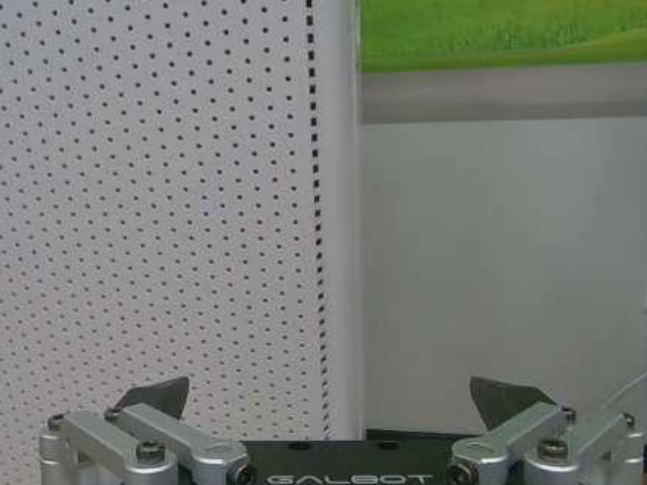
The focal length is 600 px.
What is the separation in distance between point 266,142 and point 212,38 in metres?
0.10

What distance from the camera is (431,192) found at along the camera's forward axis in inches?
41.66

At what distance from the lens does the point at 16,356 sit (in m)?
0.65

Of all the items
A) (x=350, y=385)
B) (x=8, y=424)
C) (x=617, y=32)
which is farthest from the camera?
(x=617, y=32)

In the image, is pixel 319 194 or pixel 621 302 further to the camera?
pixel 621 302

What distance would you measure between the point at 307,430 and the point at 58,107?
40.4 centimetres

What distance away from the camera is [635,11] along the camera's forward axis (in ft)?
3.03

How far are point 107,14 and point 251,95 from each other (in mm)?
141

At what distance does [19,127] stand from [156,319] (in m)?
0.23

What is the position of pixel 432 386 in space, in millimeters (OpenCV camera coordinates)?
(216, 286, 1190)

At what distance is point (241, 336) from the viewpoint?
59.9cm

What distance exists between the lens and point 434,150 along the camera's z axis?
3.388 ft

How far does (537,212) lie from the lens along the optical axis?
1045 millimetres

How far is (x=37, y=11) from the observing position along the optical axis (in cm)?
51.4

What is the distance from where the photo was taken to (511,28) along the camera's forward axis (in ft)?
3.12

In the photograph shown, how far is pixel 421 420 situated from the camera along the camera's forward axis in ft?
4.01

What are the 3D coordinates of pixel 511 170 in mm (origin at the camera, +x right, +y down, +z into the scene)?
(319, -122, 1027)

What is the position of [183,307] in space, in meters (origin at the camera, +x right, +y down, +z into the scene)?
(-0.140, 0.065, 0.596)

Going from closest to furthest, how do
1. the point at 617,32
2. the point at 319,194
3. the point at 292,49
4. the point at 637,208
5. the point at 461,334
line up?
the point at 292,49 → the point at 319,194 → the point at 617,32 → the point at 637,208 → the point at 461,334

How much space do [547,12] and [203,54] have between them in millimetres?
650

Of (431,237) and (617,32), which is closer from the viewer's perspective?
(617,32)

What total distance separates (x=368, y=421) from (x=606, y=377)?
1.524 ft

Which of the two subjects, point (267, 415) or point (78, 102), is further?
point (267, 415)
